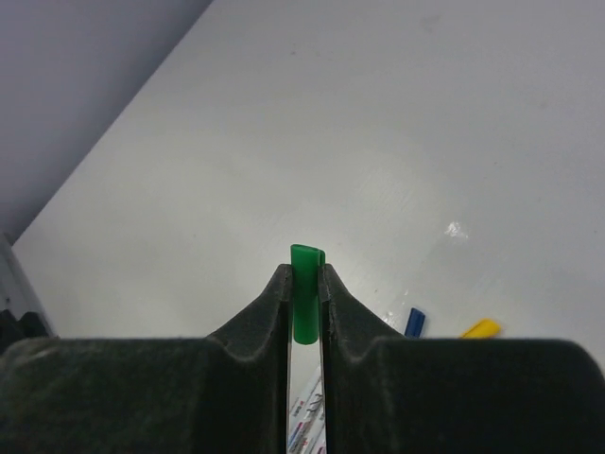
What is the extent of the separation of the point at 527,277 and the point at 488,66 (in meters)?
0.221

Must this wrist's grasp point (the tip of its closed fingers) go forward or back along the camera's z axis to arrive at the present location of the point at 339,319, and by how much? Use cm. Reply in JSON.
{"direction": "back", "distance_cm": 6.0}

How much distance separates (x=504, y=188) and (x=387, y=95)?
0.167m

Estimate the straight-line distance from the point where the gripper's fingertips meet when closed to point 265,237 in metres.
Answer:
0.265

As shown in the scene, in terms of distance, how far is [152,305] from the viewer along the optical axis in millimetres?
439

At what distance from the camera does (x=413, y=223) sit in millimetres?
351

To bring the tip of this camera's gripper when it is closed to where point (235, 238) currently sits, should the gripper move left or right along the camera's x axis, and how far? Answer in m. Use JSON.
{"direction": "left", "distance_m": 0.082}

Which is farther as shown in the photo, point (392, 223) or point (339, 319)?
point (392, 223)

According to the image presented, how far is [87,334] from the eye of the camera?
1.527 feet

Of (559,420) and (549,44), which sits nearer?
(559,420)

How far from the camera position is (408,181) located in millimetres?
368

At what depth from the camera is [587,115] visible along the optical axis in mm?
323

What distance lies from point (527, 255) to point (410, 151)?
14.7 centimetres

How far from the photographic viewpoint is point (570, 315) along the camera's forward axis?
27.8cm

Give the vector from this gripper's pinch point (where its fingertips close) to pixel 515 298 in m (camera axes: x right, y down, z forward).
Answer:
(0.168, 0.038, 0.147)

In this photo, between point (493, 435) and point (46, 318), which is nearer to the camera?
point (493, 435)

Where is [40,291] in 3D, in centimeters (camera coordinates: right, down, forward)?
(-38.9, 8.6, 53.1)

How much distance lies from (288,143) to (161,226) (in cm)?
19.8

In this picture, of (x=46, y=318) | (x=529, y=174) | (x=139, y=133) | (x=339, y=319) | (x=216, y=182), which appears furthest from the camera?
(x=139, y=133)

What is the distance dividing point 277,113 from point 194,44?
24.4cm

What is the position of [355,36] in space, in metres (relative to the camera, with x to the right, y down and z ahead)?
(0.059, -0.246, 0.463)

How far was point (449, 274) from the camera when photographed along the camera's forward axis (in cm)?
32.3

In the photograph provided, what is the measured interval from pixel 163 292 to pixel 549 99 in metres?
0.454

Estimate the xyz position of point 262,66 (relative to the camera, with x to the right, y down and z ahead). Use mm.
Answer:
(-64, -229, 511)

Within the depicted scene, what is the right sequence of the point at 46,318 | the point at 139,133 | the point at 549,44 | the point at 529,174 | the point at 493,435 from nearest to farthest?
the point at 493,435
the point at 529,174
the point at 549,44
the point at 46,318
the point at 139,133

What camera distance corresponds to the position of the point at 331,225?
0.384 meters

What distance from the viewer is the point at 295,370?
0.346 m
